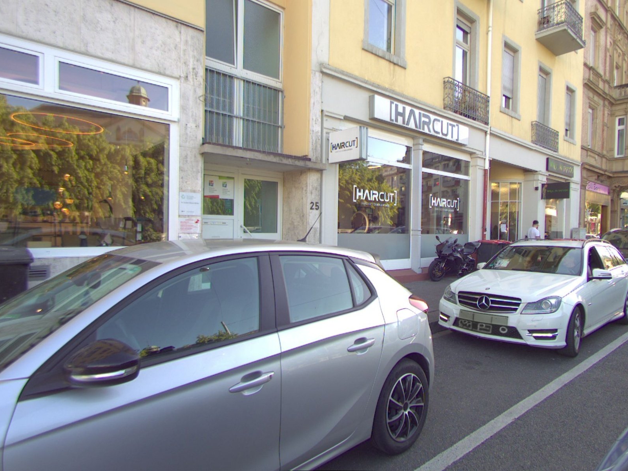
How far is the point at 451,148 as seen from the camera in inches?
439

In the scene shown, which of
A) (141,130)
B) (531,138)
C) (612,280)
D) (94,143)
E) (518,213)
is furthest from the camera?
(518,213)

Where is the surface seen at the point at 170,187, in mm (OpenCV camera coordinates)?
(-2206, -712, 6102)

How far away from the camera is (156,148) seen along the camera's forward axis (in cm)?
713

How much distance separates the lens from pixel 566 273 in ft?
17.3

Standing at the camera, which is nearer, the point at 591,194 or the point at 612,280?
the point at 612,280

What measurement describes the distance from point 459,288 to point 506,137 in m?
9.44

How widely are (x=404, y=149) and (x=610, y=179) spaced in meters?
17.0

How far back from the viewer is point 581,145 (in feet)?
57.1

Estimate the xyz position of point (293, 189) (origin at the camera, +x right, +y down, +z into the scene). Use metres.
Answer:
(-0.42, -0.92, 8.07)

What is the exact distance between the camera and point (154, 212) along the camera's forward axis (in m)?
7.28

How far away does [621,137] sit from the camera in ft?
67.1

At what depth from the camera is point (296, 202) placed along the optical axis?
8.02 meters

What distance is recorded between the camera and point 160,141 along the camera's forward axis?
6928 millimetres

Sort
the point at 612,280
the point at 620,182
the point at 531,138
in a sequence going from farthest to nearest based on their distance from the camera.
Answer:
the point at 620,182 > the point at 531,138 > the point at 612,280

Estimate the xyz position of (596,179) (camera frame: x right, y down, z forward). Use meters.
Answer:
(13.91, -2.66, 18.67)

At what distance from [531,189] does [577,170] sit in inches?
169

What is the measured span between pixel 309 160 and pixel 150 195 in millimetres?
3079

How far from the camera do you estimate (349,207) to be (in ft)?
50.9

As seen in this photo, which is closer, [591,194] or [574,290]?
[574,290]

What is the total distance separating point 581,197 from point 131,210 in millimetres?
18704

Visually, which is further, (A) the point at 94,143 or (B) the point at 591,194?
(B) the point at 591,194

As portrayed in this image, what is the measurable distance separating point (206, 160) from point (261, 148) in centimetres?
115
